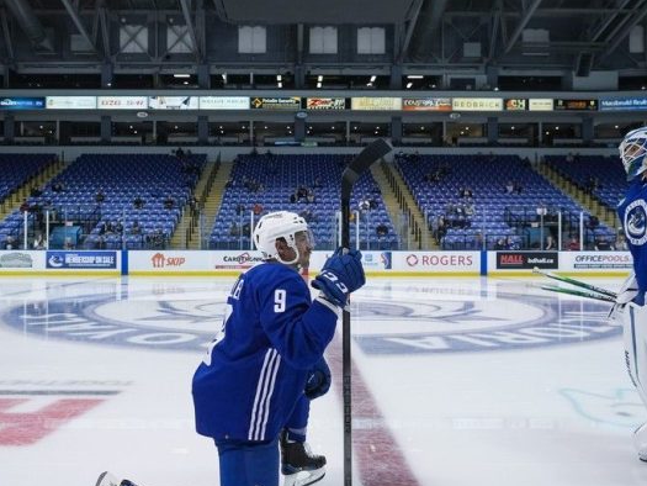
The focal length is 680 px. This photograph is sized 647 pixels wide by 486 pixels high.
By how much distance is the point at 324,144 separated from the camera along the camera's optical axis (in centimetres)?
2920

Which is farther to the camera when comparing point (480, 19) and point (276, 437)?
point (480, 19)

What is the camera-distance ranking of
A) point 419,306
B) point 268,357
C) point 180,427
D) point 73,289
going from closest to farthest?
1. point 268,357
2. point 180,427
3. point 419,306
4. point 73,289

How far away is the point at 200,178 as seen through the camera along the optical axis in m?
26.5

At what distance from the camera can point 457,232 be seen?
714 inches

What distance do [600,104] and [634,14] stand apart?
4865 mm

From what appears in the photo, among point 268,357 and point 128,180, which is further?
point 128,180

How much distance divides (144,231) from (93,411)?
1438 cm

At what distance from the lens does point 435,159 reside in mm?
27472

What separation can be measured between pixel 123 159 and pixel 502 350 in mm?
23288

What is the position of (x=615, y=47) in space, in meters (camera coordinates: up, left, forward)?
(7.82, -11.70, 26.56)

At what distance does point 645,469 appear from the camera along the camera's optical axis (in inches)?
131

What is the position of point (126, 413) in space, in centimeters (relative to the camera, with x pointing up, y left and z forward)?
(-108, 125, 446)

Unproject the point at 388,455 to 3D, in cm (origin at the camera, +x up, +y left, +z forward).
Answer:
(-110, -34, 359)

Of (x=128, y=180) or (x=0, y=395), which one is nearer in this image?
(x=0, y=395)

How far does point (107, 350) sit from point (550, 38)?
25876 millimetres

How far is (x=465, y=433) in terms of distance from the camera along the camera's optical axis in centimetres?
396

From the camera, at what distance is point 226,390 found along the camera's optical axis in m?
2.54

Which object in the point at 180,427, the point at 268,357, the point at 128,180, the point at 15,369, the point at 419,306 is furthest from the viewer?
the point at 128,180

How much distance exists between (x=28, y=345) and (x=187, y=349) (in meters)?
1.62

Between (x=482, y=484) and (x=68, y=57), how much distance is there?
94.2 feet

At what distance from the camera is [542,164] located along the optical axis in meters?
27.9

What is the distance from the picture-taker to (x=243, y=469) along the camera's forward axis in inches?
99.0
